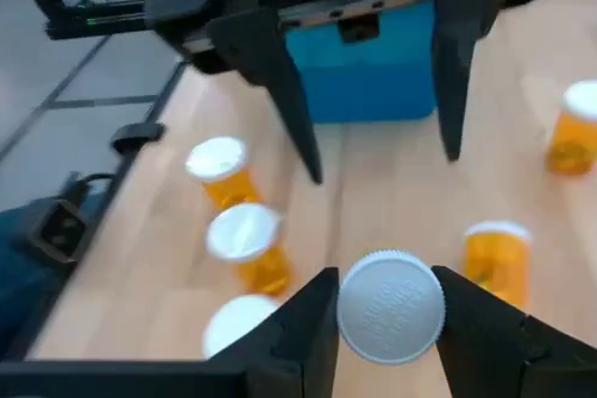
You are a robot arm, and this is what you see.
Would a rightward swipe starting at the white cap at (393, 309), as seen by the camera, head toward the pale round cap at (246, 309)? no
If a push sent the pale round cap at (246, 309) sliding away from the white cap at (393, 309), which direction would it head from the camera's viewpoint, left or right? left
